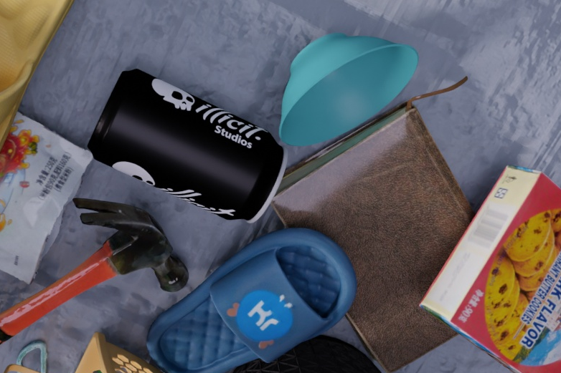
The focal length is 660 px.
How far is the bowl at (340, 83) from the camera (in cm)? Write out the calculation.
Edge pixels: (290, 66), (417, 66)
Actual span ≈ 10.0 cm
Span in the image = 417 - 290 = 127 px
Depth = focal length * actual span / span in the image = 660 * 10.0 / 127 = 52.0 cm
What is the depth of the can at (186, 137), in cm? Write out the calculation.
Edge pixels: (102, 108), (277, 190)
Actual span ≈ 15.5 cm
Span in the image = sqrt((277 - 102)^2 + (190 - 108)^2) = 193 px
Depth = focal length * actual span / span in the image = 660 * 15.5 / 193 = 53.0 cm
